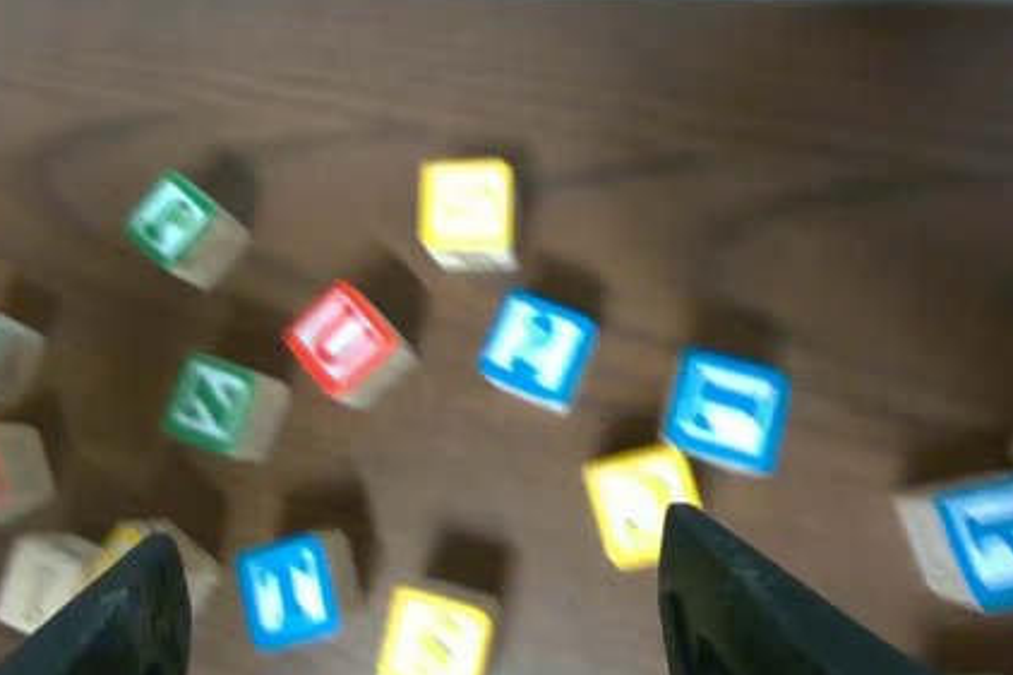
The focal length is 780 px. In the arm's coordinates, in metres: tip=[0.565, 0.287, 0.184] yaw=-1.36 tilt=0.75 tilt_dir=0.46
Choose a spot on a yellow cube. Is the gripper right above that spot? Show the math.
Yellow cube: at (639, 479)
Where the gripper would land: (525, 558)
Gap right in the picture ≈ 0.038 m
Gap up in the picture ≈ 0.024 m
Picture right, in the arm's axes = (cos(yaw), sin(yaw)) = (cos(-1.36), sin(-1.36)) = (0.209, -0.978)
Picture up, in the arm's axes = (-sin(yaw), cos(yaw)) = (0.978, 0.209)
Move = gap right * picture right + gap up * picture up = 0.038 * (0.209, -0.978) + 0.024 * (0.978, 0.209) = (0.031, -0.032) m
Goal = tip + move = (0.565, 0.287) + (0.031, -0.032) = (0.596, 0.255) m
Distance to move = sqrt(0.031^2 + (-0.032)^2) = 0.045 m
Lined up (within 0.02 m)? 0.045 >= 0.02, so no
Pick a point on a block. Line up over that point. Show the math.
Block: at (987, 524)
Where the gripper would land: (525, 558)
Gap right in the picture ≈ 0.129 m
Gap up in the picture ≈ 0.009 m
Picture right, in the arm's axes = (cos(yaw), sin(yaw)) = (cos(-1.36), sin(-1.36)) = (0.209, -0.978)
Picture up, in the arm's axes = (-sin(yaw), cos(yaw)) = (0.978, 0.209)
Move = gap right * picture right + gap up * picture up = 0.129 * (0.209, -0.978) + 0.009 * (0.978, 0.209) = (0.036, -0.124) m
Goal = tip + move = (0.565, 0.287) + (0.036, -0.124) = (0.601, 0.163) m
Distance to move = sqrt(0.036^2 + (-0.124)^2) = 0.129 m
Lined up to begin with (within 0.02 m)? 0.129 >= 0.02, so no
